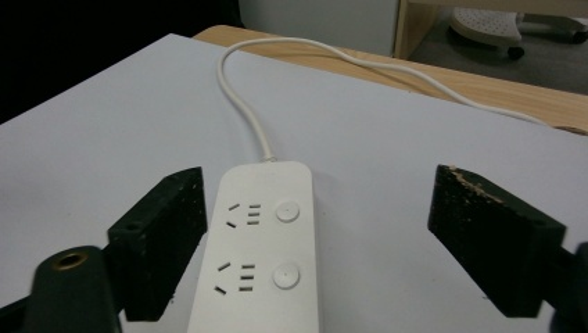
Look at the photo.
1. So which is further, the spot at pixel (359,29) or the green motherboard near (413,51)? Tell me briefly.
I can't spot any green motherboard.
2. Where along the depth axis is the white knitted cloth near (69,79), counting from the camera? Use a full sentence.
I can't tell, because I don't see any white knitted cloth.
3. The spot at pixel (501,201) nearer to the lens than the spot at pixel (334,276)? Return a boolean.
true
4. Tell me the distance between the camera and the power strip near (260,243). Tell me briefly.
Depth: 7.1 inches.
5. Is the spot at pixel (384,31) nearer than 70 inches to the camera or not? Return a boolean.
true
